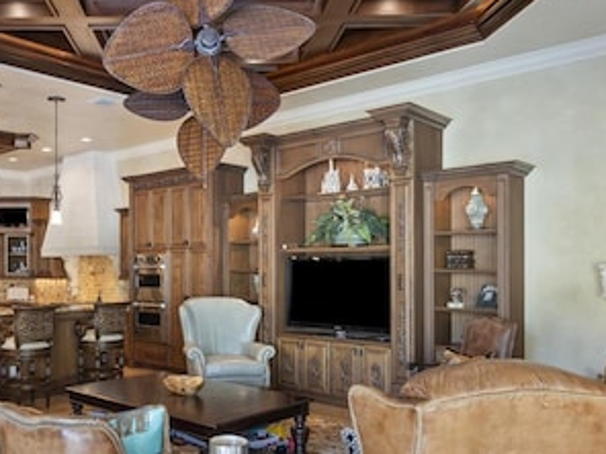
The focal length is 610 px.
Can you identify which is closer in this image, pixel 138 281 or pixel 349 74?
pixel 349 74

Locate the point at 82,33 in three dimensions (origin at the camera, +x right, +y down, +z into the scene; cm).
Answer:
(-175, -152, 474)

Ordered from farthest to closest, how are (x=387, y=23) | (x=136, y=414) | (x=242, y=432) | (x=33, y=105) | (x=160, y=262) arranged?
(x=160, y=262), (x=33, y=105), (x=387, y=23), (x=242, y=432), (x=136, y=414)

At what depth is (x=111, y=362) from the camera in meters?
6.60

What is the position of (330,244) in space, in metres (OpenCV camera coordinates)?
(0.23, 0.19, 6.16)

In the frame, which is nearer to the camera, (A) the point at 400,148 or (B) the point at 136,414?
(B) the point at 136,414

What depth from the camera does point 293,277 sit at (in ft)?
21.0

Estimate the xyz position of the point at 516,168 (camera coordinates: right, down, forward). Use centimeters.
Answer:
(166, -44, 534)

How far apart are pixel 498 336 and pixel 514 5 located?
233 centimetres

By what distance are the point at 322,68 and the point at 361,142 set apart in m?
0.75

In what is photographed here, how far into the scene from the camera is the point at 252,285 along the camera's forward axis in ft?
23.4

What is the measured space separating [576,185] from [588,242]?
1.51ft

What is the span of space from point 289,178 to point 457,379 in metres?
4.82

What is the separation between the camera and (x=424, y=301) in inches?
217

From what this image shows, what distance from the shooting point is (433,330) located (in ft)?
18.2

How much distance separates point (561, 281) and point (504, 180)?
92 centimetres

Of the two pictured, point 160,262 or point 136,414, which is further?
point 160,262

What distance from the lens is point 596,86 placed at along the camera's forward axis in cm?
523

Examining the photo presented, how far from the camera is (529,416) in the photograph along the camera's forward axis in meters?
1.83

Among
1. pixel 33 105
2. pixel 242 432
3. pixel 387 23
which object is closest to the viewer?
pixel 242 432

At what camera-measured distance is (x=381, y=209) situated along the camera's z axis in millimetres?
6209

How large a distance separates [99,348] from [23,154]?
13.7ft

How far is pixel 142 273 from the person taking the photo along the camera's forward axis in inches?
306
